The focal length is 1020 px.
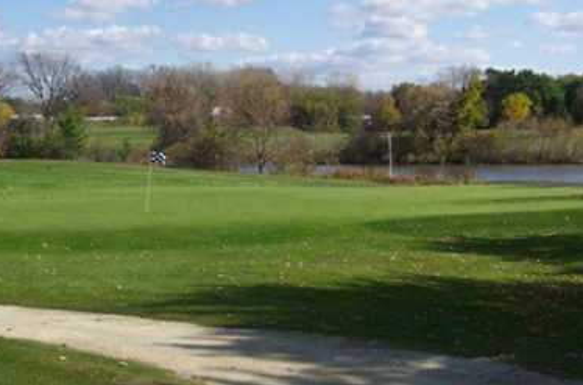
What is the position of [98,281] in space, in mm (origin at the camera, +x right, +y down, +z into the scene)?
(-3042, 1400, 16320)

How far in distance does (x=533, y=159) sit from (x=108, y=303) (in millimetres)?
55954

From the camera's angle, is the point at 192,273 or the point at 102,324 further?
the point at 192,273

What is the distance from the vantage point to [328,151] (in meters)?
63.5

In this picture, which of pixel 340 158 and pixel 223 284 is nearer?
pixel 223 284

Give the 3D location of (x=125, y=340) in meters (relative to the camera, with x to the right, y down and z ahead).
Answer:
(-1.93, 1.72, 12.02)

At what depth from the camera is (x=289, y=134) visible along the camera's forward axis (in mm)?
60705

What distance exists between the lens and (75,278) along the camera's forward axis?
16.7 meters

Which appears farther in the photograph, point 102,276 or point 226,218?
point 226,218

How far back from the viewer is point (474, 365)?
35.7 ft

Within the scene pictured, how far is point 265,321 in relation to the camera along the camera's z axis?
13156 millimetres

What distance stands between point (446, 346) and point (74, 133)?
1910 inches

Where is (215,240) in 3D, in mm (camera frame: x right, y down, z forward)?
(-1557, 993, 21179)

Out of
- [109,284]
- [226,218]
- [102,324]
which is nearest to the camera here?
[102,324]

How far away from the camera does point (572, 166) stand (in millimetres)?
65162

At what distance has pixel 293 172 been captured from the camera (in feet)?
178

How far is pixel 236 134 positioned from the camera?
58.9m

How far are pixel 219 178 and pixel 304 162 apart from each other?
1751 cm

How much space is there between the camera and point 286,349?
460 inches

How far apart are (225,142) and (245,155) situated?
64.3 inches

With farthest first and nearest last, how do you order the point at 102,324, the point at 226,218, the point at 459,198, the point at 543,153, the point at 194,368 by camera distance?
the point at 543,153, the point at 459,198, the point at 226,218, the point at 102,324, the point at 194,368

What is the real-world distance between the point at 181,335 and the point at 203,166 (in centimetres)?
4563

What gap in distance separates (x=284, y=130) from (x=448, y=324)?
49596 millimetres
